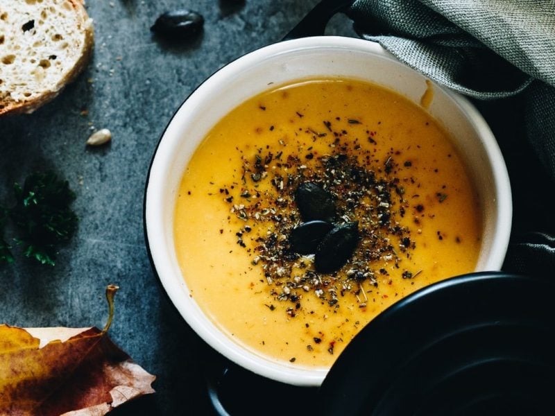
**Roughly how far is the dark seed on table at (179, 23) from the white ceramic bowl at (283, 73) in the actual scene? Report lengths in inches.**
roughly 1.7 inches

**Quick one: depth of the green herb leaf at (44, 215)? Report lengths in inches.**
12.6 inches from the camera.

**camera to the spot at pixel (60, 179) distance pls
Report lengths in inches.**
I'd estimate 13.0 inches.

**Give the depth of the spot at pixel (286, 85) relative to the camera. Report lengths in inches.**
It's about 12.3 inches away.

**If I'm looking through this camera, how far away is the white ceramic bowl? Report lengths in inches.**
About 12.1 inches from the camera.

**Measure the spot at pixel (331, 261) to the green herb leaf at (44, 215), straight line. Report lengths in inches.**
Just about 3.6 inches.

